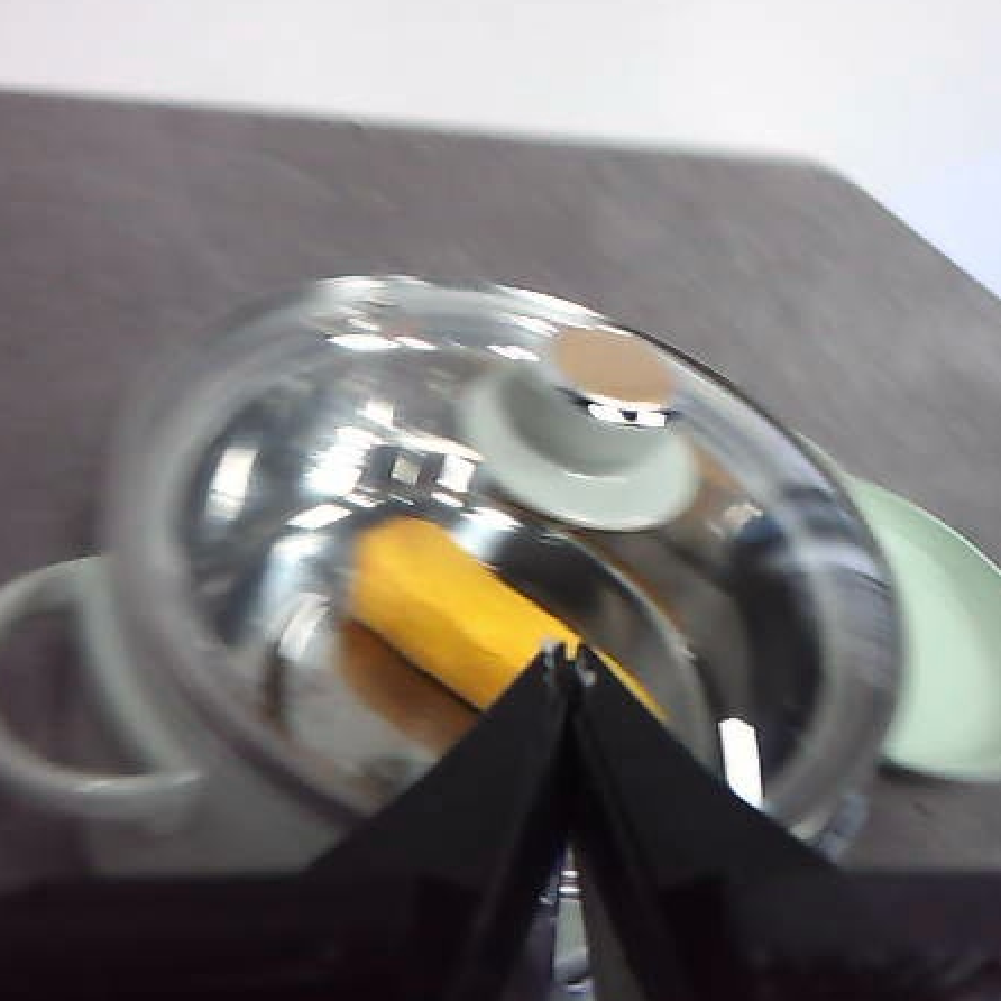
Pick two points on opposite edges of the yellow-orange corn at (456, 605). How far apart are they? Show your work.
Actual span ≈ 4.2 cm
Opposite edges: (413, 661), (487, 567)
Span in the image = √((487 − 413)² + (661 − 567)²) = 120 px
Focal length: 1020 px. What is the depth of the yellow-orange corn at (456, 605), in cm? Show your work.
Depth = focal length × actual span / span in the image = 1020 × 4.2 / 120 = 35.7 cm
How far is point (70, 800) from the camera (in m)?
0.224
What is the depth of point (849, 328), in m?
0.818
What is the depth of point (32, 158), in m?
0.619
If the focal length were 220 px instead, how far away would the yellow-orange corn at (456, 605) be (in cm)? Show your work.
Depth = focal length × actual span / span in the image = 220 × 4.2 / 120 = 7.7 cm
